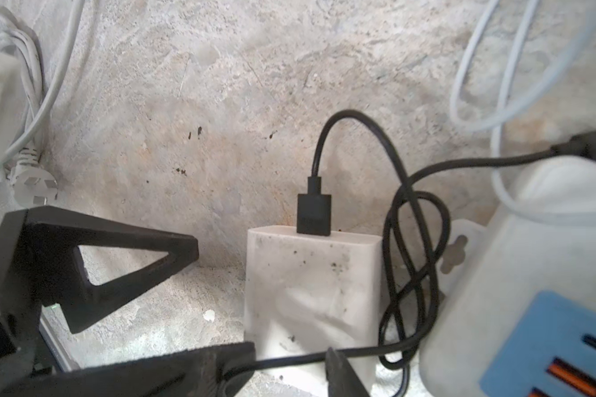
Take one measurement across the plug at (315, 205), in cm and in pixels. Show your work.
True span ~ 1.4 cm
Edges: (297, 204), (331, 206)
Span in the image = sqrt((331 - 297)**2 + (206 - 204)**2) = 34 px
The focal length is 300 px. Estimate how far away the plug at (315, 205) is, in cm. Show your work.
Distance from the camera = focal length * true span / span in the image = 300 * 1.4 / 34 = 12.4 cm
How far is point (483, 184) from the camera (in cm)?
11.4
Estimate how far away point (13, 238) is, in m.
0.12
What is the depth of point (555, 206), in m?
0.08
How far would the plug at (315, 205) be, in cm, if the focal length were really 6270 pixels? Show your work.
Distance from the camera = focal length * true span / span in the image = 6270 * 1.4 / 34 = 258.2 cm
